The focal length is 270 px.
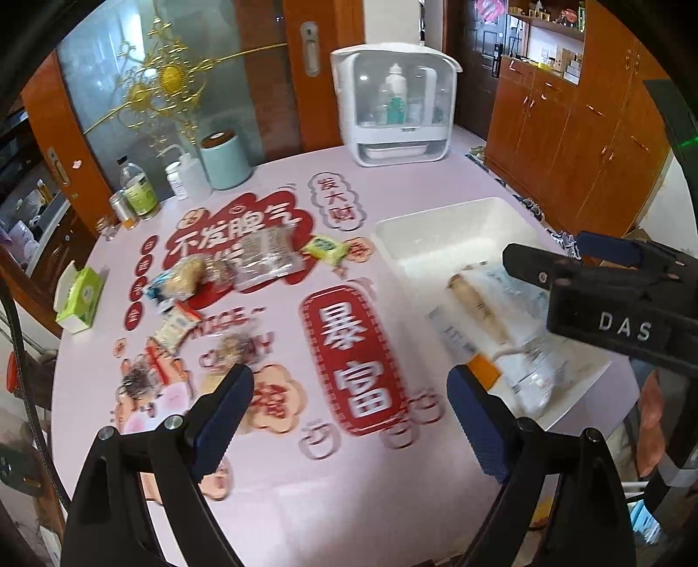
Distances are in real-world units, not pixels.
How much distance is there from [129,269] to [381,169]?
2.030ft

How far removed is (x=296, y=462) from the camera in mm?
254

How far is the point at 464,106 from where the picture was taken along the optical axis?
2.263 metres

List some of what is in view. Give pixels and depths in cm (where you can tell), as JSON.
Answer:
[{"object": "tray", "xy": [436, 223], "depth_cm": 36.7}, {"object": "green packet", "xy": [325, 249], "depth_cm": 40.9}, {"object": "clear bag", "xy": [266, 257]}]

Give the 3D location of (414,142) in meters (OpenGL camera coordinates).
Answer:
(0.153, 0.348, -0.525)

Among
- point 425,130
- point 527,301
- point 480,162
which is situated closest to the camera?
point 527,301

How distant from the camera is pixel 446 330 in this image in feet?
1.058

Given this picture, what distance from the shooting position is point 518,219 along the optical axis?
0.340 meters

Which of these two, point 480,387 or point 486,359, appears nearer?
point 480,387

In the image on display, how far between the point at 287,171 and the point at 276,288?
0.357 meters

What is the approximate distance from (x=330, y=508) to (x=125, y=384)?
0.336 meters

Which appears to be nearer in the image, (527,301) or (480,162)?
(527,301)

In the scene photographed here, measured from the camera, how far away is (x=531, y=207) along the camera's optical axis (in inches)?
57.07

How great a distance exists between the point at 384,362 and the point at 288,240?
0.764 feet

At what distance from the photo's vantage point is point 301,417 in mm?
285

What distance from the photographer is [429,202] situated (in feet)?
1.604

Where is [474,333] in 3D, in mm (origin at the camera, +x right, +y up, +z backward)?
(169, -51, -326)

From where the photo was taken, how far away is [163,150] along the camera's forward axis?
1.690ft
